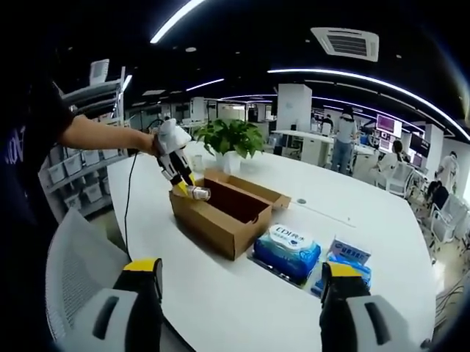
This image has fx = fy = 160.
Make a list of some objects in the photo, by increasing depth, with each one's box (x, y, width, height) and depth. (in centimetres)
blue wet wipes pack: [311, 253, 61, 43], 25.2 cm
blue wet wipes pack: [253, 224, 68, 59], 29.3 cm
brown cardboard box: [170, 169, 120, 91], 49.6 cm
green potted plant: [195, 120, 69, 53], 76.0 cm

